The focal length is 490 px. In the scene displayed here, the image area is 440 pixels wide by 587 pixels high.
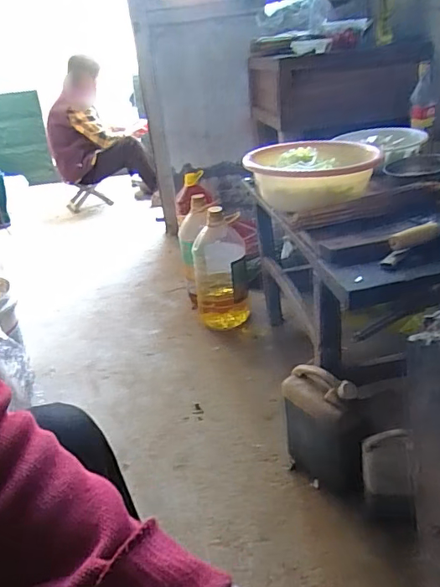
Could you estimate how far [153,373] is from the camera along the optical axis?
1.359 meters

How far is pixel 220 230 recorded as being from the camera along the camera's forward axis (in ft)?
4.886

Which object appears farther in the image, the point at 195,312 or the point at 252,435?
the point at 195,312

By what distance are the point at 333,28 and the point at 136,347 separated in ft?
4.027

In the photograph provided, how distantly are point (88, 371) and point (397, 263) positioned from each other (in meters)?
0.929

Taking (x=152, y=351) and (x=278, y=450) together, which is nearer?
(x=278, y=450)

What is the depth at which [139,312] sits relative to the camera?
1.714 metres

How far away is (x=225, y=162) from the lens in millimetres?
2200

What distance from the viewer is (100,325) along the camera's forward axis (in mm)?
1675

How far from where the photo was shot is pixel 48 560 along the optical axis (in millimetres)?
237

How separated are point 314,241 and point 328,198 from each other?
156 mm

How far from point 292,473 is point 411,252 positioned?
1.615ft

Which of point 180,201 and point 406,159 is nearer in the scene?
point 406,159

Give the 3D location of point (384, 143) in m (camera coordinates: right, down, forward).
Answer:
(0.425, -0.388, 1.243)

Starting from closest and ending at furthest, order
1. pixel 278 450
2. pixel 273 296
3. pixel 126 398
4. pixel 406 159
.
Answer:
pixel 278 450, pixel 406 159, pixel 126 398, pixel 273 296

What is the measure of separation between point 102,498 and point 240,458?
839 mm

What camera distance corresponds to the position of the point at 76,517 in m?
0.249

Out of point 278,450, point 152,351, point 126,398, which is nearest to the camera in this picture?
point 278,450

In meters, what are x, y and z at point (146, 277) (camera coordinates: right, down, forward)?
(-0.307, -0.067, 2.015)

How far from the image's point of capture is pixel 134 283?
1934 mm

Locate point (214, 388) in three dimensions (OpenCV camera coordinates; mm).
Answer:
(-13, 245, 1275)

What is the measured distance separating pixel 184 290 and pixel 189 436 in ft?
2.545

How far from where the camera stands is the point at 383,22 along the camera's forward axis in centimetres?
160.6
